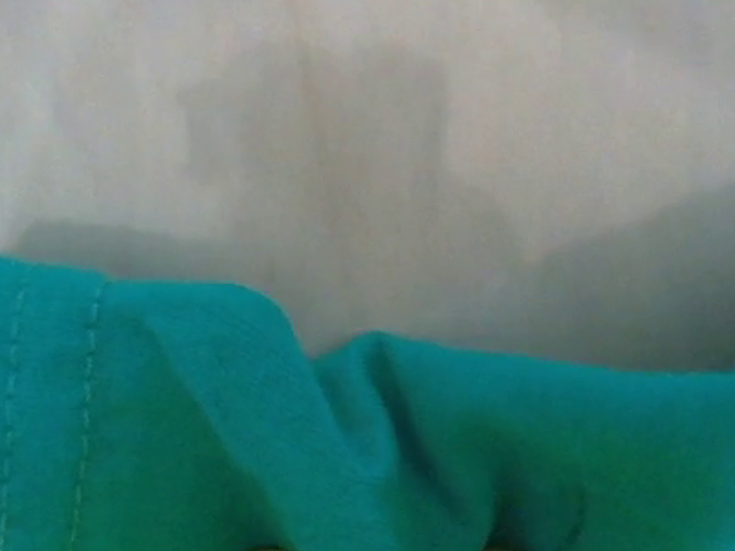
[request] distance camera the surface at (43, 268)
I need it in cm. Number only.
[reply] 7.9
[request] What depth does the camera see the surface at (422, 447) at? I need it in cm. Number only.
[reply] 8.0
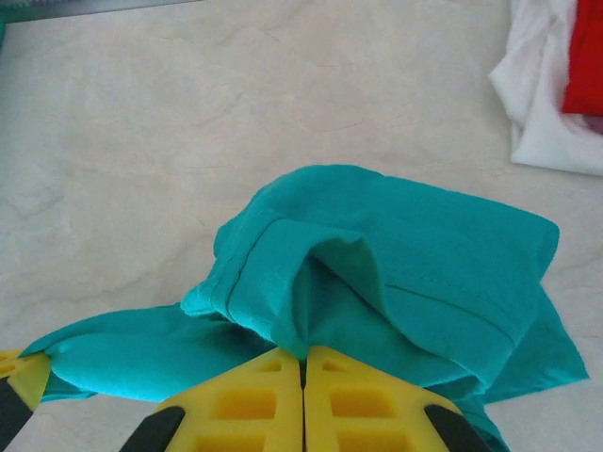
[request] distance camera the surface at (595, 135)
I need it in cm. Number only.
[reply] 26.9
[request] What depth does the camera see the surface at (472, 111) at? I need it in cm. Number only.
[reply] 31.5
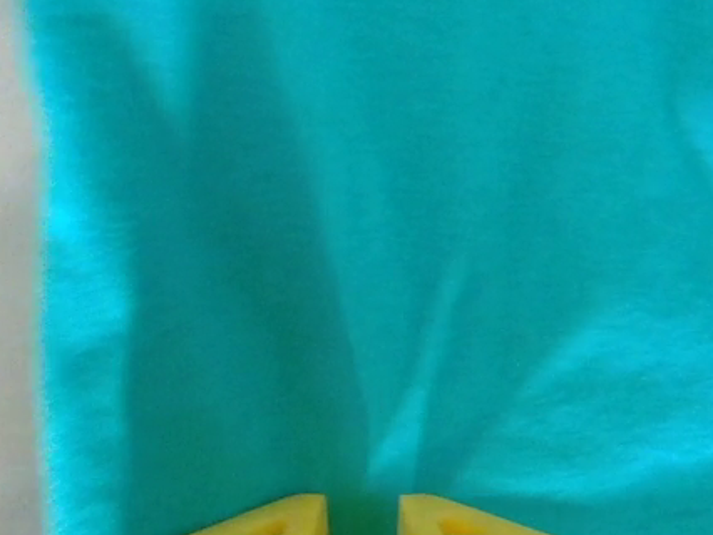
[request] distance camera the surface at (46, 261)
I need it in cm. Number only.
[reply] 8.5
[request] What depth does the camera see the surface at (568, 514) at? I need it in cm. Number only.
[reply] 10.7
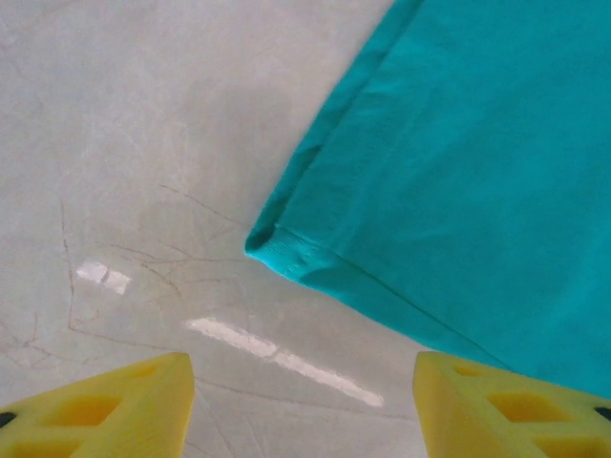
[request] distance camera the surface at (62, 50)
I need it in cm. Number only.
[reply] 9.3
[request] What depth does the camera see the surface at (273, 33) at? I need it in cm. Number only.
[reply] 10.0
